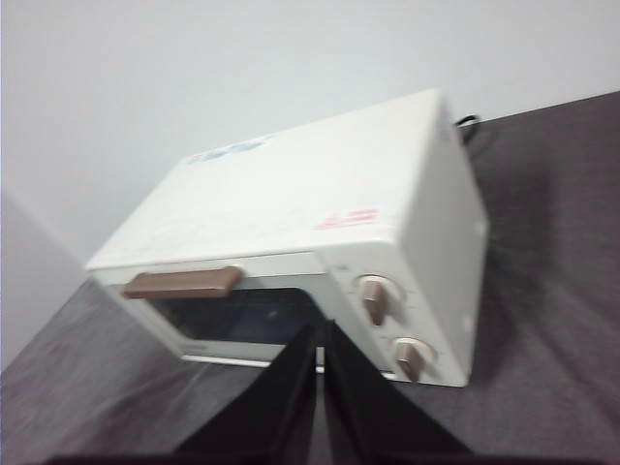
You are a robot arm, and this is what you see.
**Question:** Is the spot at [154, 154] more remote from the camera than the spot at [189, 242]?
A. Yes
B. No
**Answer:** A. Yes

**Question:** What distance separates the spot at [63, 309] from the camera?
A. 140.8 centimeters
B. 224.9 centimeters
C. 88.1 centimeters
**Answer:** C. 88.1 centimeters

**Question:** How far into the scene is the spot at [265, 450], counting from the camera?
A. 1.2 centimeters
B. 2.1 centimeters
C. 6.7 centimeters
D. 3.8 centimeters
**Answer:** C. 6.7 centimeters

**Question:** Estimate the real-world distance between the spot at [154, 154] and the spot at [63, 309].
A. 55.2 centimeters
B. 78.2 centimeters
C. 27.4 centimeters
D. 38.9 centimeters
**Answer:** D. 38.9 centimeters

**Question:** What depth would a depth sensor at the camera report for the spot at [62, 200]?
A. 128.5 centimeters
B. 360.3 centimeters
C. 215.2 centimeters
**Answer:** A. 128.5 centimeters

